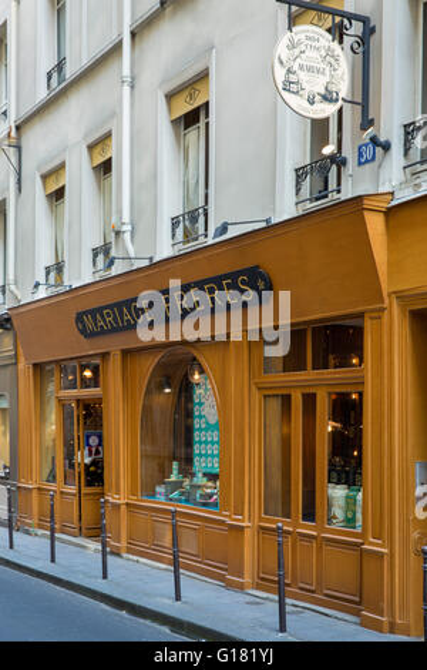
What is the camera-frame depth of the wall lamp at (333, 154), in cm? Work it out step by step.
Edges: (324, 146), (344, 167)
Real size across the view ≈ 27.9 cm
Apparent size = √((344 - 324)² + (167 - 146)²) = 29 px
Focal length ≈ 930 px
Depth = focal length · real size / apparent size = 930 · 27.9 / 29 = 894.7 cm
